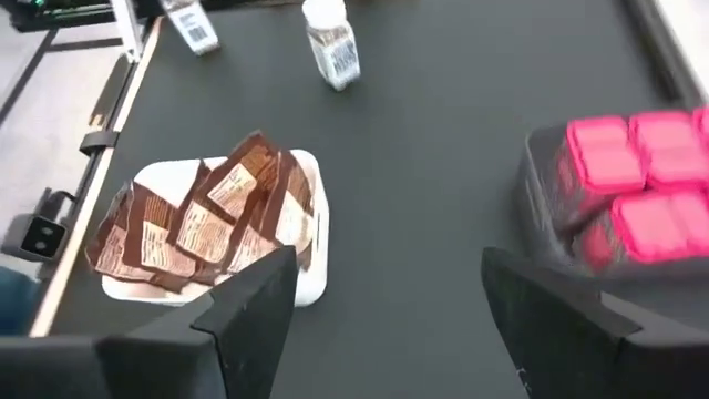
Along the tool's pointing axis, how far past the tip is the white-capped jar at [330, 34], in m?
About 0.353 metres.

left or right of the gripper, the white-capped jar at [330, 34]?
Left.

